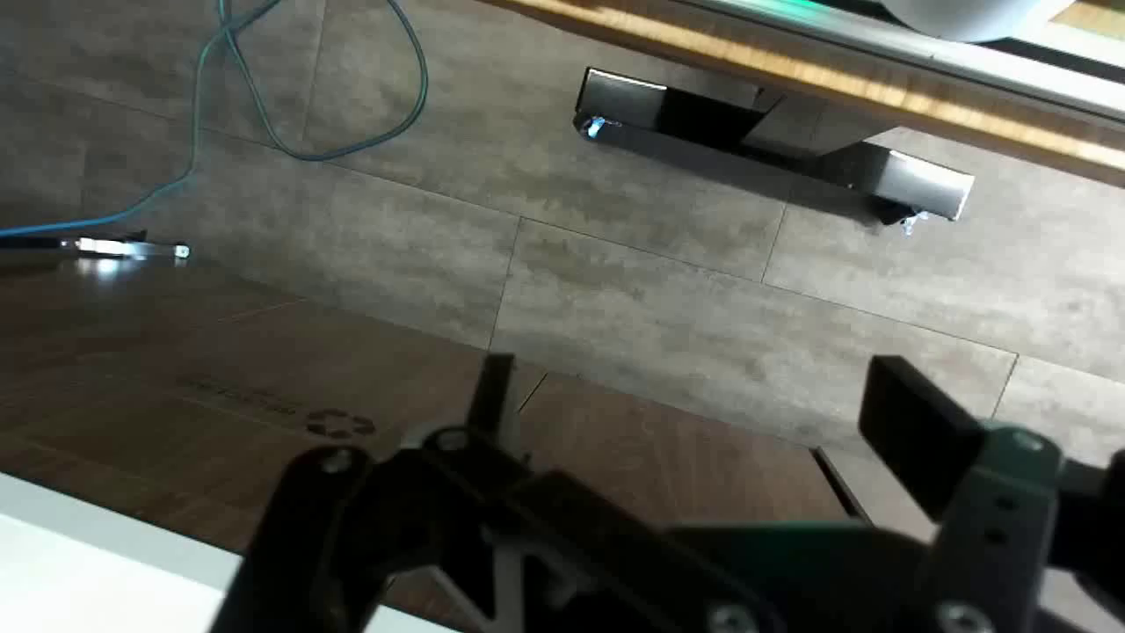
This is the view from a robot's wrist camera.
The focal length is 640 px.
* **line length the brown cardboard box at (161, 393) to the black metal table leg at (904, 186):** 102.8 centimetres
